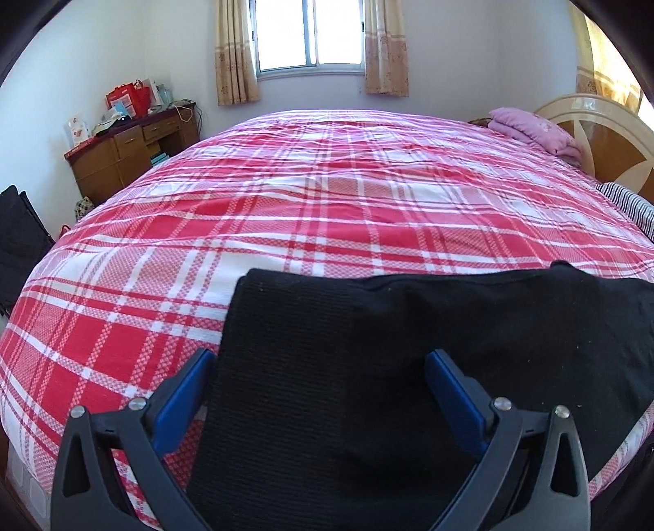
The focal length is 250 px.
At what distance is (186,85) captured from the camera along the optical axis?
161.7cm

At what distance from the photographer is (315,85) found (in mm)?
1723

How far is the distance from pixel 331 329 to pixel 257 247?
0.090 meters

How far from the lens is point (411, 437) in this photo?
0.262ft

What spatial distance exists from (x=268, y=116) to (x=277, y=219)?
114.1cm

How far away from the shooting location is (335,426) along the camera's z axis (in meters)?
0.081

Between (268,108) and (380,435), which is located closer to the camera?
(380,435)

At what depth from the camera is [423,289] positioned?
0.394ft

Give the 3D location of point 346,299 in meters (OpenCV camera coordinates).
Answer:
(0.012, 0.009, 0.113)

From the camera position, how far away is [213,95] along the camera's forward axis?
1729 mm

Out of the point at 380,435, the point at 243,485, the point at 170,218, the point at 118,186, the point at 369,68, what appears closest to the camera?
the point at 243,485

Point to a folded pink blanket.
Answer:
(531,126)

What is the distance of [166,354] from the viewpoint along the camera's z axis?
10.5 cm

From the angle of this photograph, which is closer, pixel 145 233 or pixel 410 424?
pixel 410 424

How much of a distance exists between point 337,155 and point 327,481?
40.8 centimetres

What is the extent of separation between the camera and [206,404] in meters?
0.089

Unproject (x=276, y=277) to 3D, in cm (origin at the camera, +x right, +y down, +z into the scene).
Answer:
(-2.0, 0.0, 11.6)

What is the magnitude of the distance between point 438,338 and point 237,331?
9.1 cm
